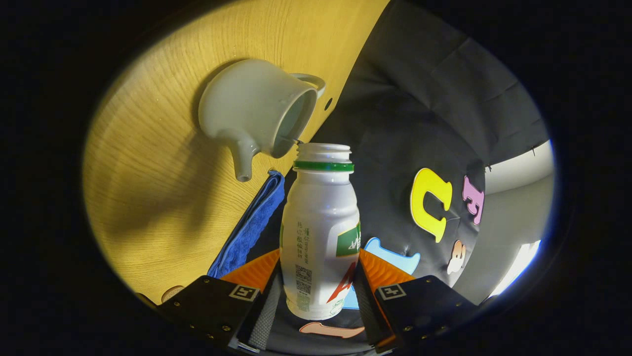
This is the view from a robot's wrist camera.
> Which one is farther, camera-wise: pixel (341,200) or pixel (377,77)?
Given pixel (341,200) and pixel (377,77), the farther one from the lens is pixel (377,77).
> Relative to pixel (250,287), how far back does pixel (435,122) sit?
Pixel (435,122) sits deeper in the scene than pixel (250,287), by 47.0cm.
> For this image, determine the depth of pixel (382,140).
The camera sees pixel (382,140) at a depth of 56.6cm.
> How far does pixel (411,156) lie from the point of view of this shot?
From the lens, pixel (411,156) is about 56.4cm away.
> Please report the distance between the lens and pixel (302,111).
The scene depth at pixel (302,111) is 11.3cm.
